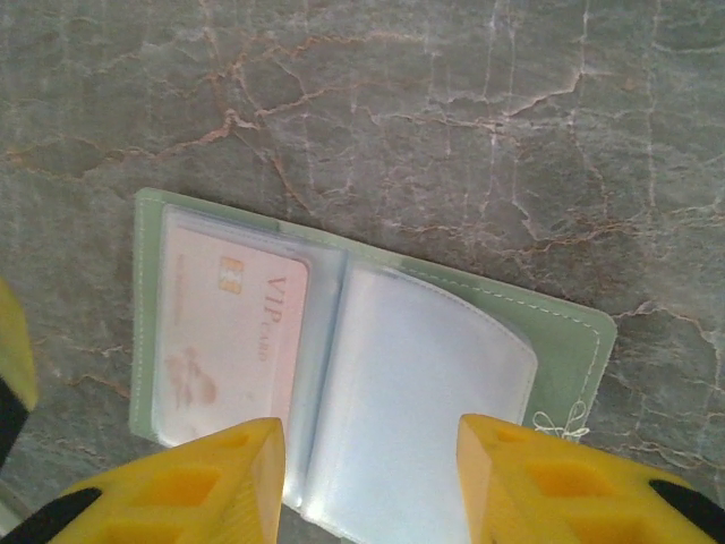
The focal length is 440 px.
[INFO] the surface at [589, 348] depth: 4.6 inches
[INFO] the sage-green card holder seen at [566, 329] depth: 4.6 inches
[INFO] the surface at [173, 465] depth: 2.8 inches
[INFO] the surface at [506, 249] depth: 4.7 inches
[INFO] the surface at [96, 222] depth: 7.2 inches
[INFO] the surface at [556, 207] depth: 4.5 inches
